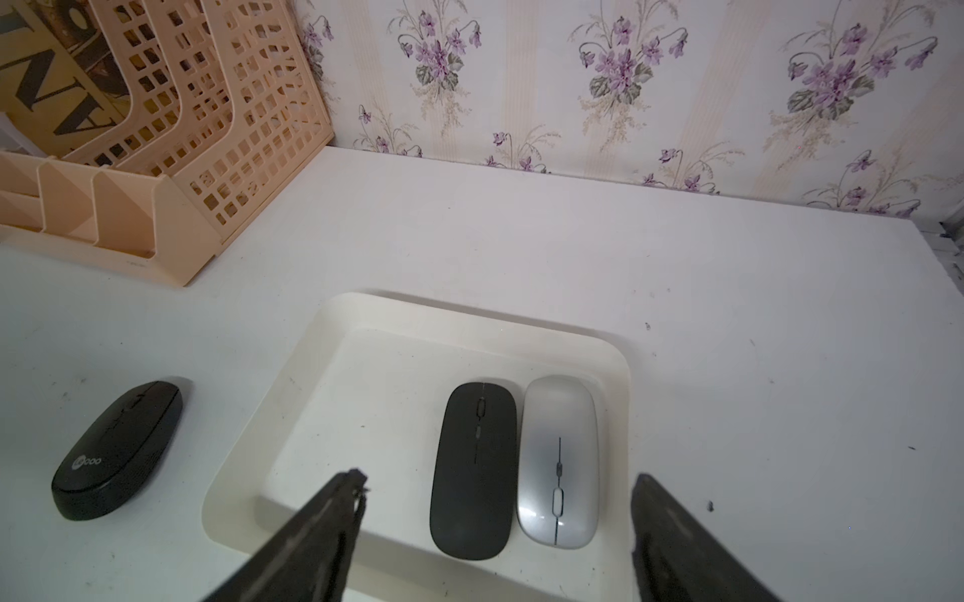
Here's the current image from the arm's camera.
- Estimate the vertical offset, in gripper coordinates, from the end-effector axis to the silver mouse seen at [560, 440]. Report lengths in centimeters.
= down: 11.1
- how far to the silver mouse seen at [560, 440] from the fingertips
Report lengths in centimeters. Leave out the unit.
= 17.1
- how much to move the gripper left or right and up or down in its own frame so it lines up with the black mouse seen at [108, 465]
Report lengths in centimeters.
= left: 27.7, then down: 12.4
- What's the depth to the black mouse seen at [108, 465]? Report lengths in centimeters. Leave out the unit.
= 24.7
